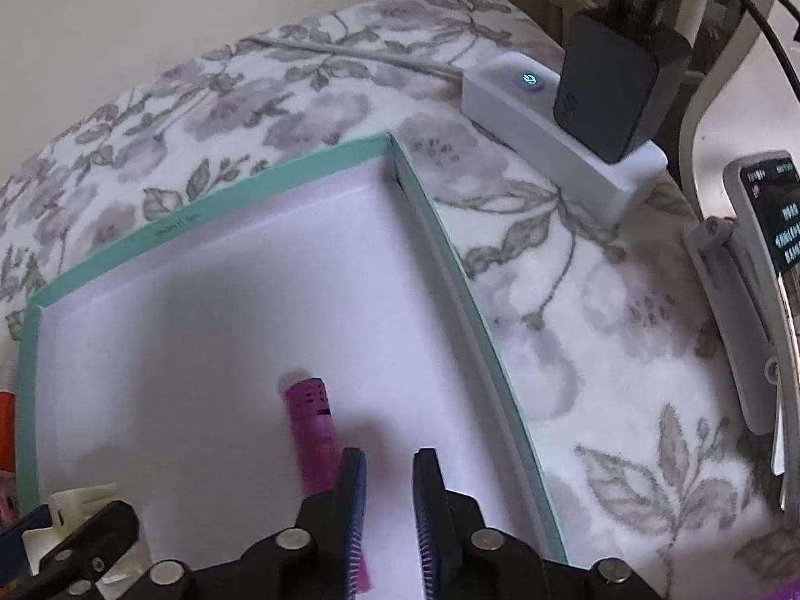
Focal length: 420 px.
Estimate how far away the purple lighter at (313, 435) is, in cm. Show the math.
True size ≈ 1.6 cm
Edge pixels: (293, 440), (335, 431)
Size in pixels = √((335 - 293)² + (440 - 431)²) = 43 px
Distance = focal length × true size / size in pixels = 420 × 1.6 / 43 = 15.6 cm
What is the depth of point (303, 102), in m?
0.235
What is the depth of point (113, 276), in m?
0.194
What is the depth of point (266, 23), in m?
0.294
